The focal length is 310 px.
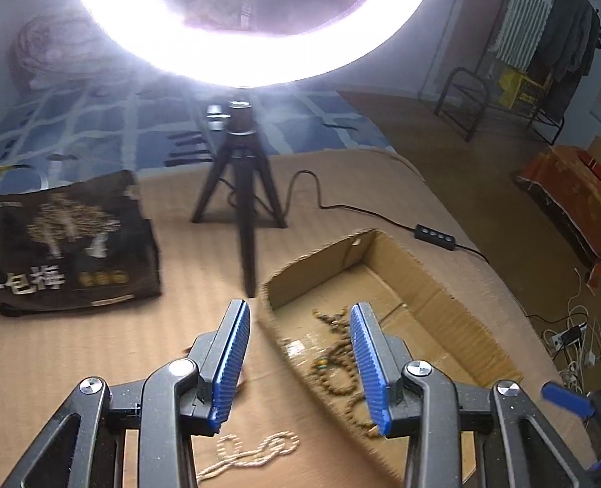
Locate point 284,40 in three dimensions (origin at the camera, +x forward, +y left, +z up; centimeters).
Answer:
(19.0, 1.1, 14.7)

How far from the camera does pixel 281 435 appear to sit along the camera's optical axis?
0.796 feet

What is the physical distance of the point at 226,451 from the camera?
0.735ft

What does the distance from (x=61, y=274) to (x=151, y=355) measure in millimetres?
124

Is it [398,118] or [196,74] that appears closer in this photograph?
[196,74]

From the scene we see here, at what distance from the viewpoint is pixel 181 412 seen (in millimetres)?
66

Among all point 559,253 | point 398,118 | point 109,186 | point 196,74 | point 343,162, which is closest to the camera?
point 196,74

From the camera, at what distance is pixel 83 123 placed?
0.512 meters

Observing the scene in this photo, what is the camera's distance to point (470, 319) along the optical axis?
0.291m

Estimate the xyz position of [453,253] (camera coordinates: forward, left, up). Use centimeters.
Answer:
(43.9, -23.8, -1.6)

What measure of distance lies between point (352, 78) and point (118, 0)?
5.779 feet

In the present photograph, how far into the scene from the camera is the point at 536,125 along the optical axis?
88.45 inches

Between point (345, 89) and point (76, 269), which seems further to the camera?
point (345, 89)

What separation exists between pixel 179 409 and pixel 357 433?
0.185 m

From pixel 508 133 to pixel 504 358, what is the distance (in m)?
2.428

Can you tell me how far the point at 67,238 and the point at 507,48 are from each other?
2.094 meters

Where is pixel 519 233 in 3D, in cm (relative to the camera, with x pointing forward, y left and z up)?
(108.3, -93.6, 3.2)

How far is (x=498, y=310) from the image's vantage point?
377 mm

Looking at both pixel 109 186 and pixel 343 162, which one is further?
pixel 343 162

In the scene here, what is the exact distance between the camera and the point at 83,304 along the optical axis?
26.5 cm

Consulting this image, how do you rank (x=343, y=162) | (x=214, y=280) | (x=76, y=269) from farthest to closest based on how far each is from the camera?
(x=343, y=162)
(x=214, y=280)
(x=76, y=269)

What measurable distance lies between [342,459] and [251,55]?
1.144ft

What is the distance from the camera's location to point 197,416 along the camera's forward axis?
0.066 meters
